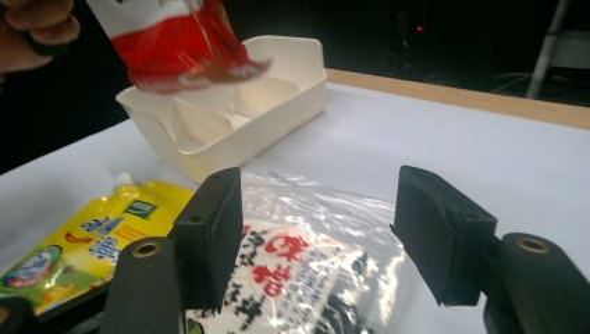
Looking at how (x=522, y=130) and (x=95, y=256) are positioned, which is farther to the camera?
(x=522, y=130)

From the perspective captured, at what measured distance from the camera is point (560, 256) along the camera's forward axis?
0.060 m

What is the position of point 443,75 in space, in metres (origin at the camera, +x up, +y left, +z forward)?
(0.505, -0.824, 1.669)

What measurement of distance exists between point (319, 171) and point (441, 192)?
0.243 meters

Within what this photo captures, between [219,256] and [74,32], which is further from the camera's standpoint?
[74,32]

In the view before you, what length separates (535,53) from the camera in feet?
4.740

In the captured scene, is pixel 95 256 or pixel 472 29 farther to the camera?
pixel 472 29

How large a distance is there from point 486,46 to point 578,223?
60.93 inches

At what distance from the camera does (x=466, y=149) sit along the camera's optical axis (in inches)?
12.33

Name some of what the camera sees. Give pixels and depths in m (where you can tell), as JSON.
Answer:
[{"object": "packet", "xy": [306, 272], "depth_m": 0.193}, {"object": "tray", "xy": [230, 118]}]

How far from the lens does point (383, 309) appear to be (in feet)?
0.637

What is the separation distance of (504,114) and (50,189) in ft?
1.814

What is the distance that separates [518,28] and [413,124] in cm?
149.6

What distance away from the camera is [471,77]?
62.16 inches

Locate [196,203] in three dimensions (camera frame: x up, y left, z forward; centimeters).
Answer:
(-0.9, 2.5, 7.6)

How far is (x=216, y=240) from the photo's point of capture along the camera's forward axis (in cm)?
7.2

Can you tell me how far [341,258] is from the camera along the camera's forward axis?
19.9cm

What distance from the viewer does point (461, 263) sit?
0.231 feet
